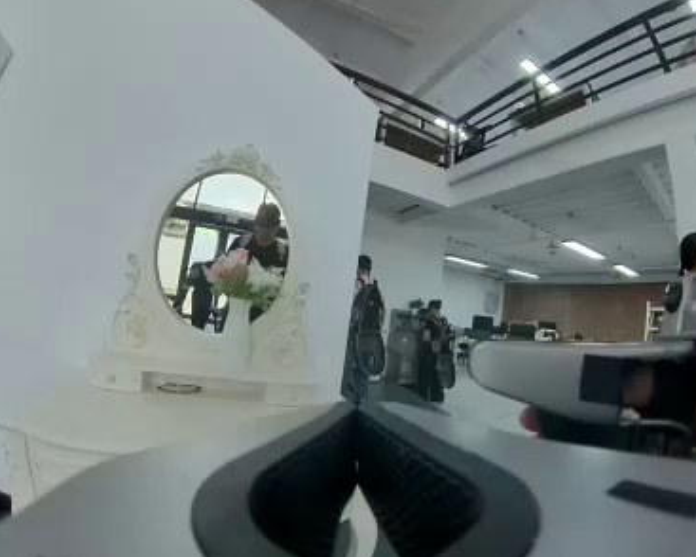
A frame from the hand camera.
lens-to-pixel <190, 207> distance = 0.86 m
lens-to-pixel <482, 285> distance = 4.53 m
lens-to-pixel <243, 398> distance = 0.85 m
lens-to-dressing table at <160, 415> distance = 0.64 m
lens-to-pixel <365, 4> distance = 2.69 m
